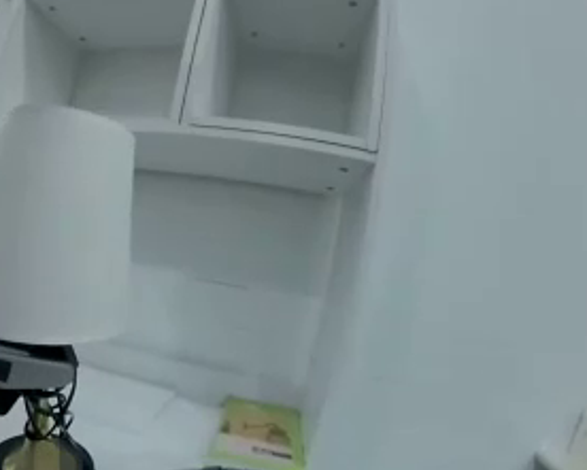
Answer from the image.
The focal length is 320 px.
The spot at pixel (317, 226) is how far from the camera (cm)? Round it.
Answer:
It's roughly 69 cm from the lens.
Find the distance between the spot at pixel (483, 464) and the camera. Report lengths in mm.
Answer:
Around 650 mm.
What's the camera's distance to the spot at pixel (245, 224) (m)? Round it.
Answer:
About 0.69 m.
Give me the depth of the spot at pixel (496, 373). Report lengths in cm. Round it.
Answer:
Estimated at 68 cm.
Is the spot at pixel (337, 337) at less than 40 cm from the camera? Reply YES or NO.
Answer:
NO
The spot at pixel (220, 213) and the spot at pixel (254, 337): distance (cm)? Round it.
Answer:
The distance is about 28 cm.
